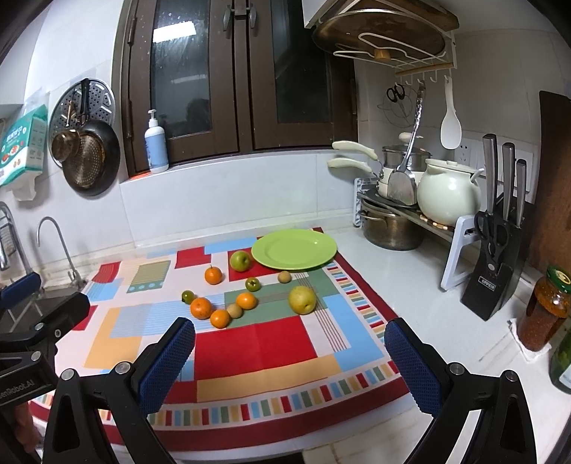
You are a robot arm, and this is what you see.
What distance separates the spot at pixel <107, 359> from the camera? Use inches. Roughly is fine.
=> Depth: 11 in.
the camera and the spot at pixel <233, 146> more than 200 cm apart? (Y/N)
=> N
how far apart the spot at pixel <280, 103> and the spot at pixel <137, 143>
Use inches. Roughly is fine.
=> Looks like 18 in.
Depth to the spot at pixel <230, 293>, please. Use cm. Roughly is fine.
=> Depth: 46 cm.
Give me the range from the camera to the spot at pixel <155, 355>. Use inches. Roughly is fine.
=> Roughly 3 in.
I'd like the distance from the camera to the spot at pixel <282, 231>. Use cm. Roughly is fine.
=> Approximately 69 cm.
